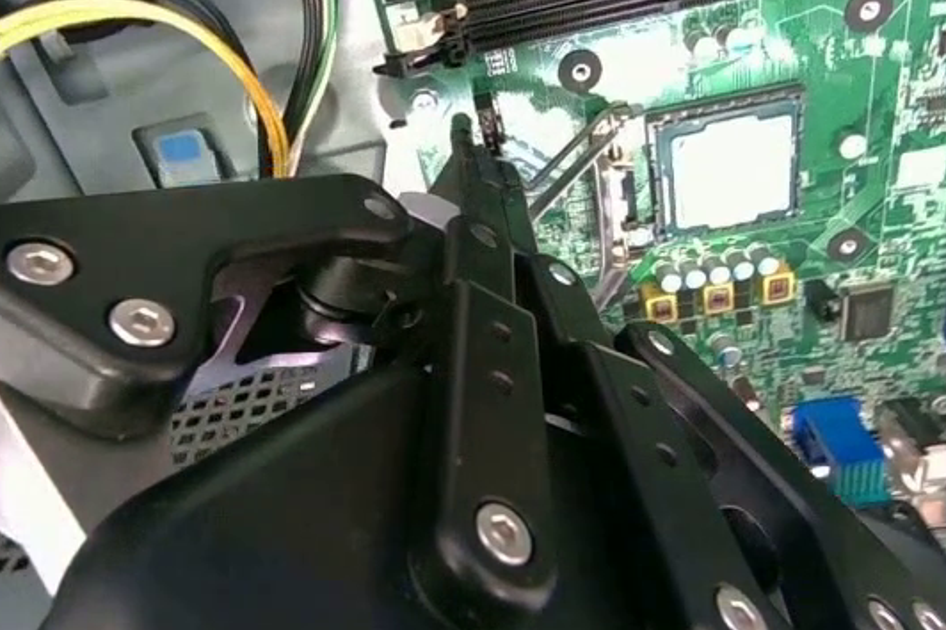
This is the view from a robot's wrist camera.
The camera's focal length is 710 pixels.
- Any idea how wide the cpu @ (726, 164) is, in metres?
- Best guess: 0.039 m.
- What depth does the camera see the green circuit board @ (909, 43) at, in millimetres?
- It's roughly 186 mm from the lens.
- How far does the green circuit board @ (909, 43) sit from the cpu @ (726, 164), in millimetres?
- About 56 mm apart.
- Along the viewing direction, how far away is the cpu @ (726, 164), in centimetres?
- Roughly 19.9 cm from the viewpoint.
